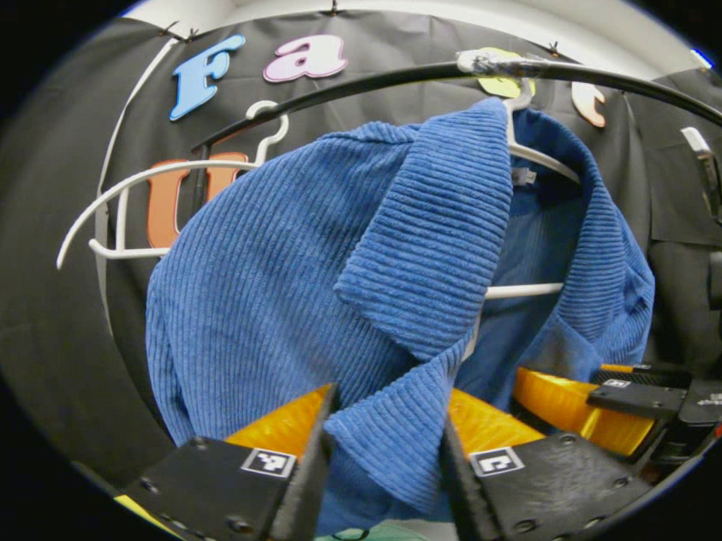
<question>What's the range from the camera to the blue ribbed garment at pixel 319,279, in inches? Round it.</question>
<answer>4 inches</answer>
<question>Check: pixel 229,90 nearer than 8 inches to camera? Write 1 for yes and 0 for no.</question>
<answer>0</answer>
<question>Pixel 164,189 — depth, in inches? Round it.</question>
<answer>20 inches</answer>
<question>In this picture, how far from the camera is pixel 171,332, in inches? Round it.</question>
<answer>4 inches</answer>
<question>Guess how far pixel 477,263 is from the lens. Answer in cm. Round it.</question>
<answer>9 centimeters</answer>
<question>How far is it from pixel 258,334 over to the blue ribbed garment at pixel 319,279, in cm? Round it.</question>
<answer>4 centimeters</answer>
